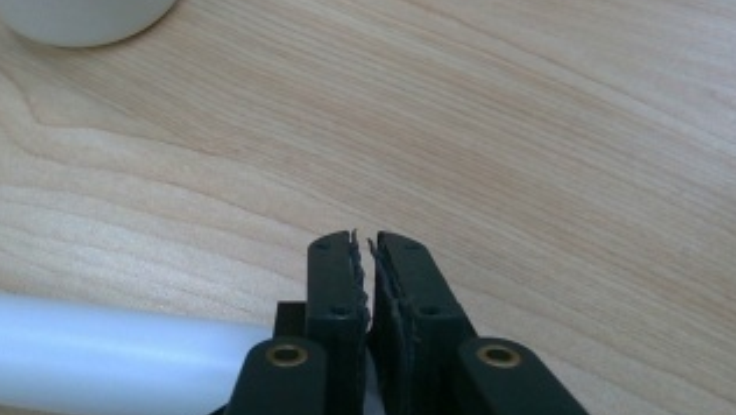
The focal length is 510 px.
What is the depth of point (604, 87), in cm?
16.6
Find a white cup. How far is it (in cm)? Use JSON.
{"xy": [73, 3], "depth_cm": 15.4}
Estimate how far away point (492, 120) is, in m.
0.160
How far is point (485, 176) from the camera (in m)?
0.151
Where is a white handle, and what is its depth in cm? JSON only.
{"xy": [38, 353], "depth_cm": 10.8}
